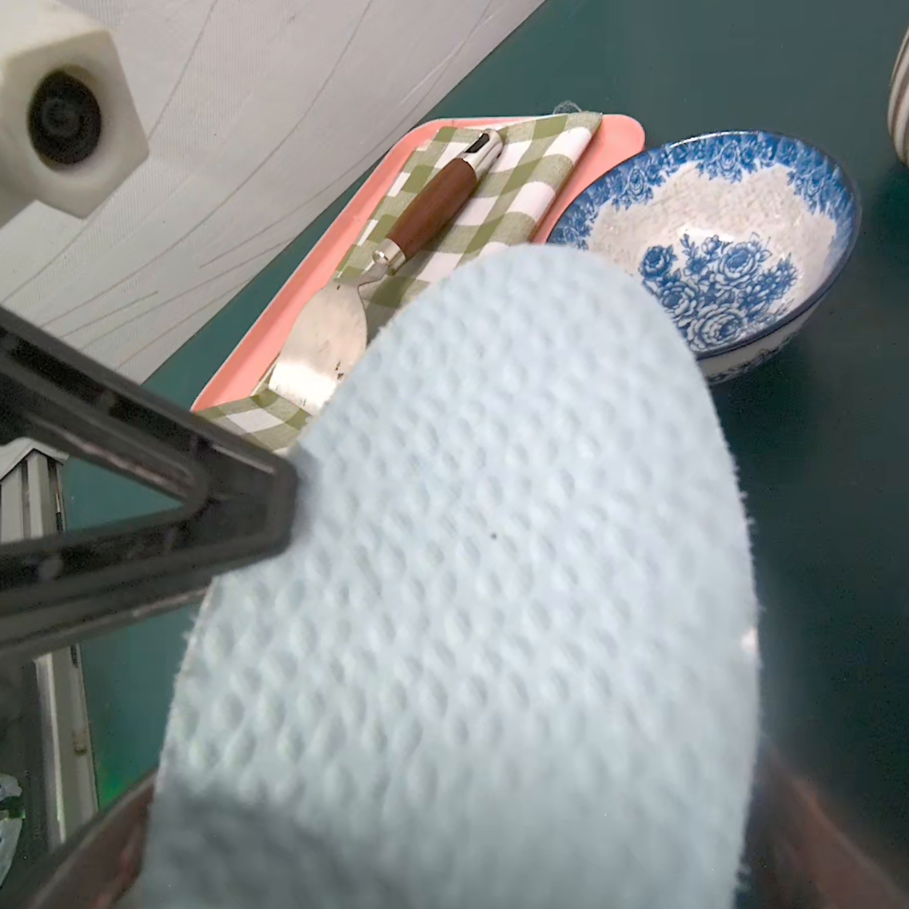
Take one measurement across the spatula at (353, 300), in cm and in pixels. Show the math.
Real size ≈ 19.5 cm
Edge pixels: (286, 398), (449, 162)
Size in the image = √((449 - 286)² + (398 - 162)²) = 287 px
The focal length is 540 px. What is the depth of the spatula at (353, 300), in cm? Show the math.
Distance = focal length × real size / size in the image = 540 × 19.5 / 287 = 36.7 cm
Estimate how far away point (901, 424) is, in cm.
20.9
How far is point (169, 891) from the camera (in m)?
0.071
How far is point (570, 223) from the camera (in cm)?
26.9
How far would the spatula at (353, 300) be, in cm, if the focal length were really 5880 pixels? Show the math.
Distance = focal length × real size / size in the image = 5880 × 19.5 / 287 = 399.5 cm
